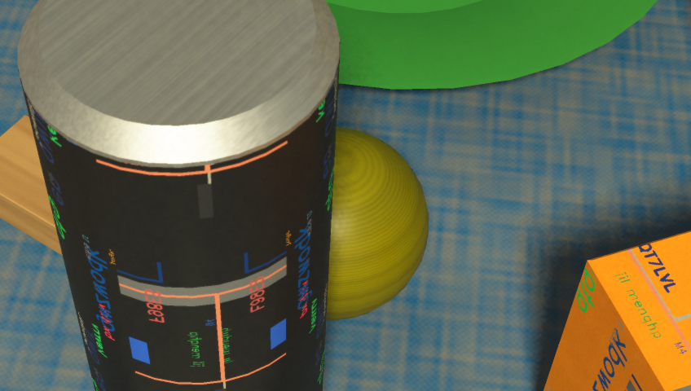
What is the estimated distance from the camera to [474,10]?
0.391 metres

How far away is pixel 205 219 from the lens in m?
0.195

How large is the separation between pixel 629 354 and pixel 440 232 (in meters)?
0.107

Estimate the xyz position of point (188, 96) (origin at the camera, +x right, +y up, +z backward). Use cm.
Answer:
(-2.4, 1.5, -18.7)

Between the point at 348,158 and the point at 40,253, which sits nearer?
the point at 348,158

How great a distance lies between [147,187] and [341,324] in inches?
5.52

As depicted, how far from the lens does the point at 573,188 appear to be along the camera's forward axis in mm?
353

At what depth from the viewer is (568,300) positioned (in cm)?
32.8

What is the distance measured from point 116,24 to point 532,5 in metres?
0.218

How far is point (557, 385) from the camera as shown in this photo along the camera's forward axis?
28.1 centimetres

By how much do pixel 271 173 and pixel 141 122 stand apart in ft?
0.075

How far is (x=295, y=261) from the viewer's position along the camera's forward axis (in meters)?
0.218

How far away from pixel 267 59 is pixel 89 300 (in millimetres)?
64

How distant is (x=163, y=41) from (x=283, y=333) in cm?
6.7

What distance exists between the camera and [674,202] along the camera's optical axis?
0.352 meters

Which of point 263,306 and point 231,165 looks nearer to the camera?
point 231,165

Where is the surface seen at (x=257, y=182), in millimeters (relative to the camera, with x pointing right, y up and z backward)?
(-14, 2, -193)

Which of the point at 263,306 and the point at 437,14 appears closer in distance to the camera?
the point at 263,306

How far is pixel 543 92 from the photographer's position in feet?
1.239

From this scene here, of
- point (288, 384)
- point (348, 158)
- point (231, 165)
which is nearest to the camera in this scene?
point (231, 165)

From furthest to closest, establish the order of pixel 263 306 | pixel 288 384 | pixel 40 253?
1. pixel 40 253
2. pixel 288 384
3. pixel 263 306

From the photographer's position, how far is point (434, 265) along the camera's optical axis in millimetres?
334

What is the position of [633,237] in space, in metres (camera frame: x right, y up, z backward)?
(0.082, -0.012, -0.343)
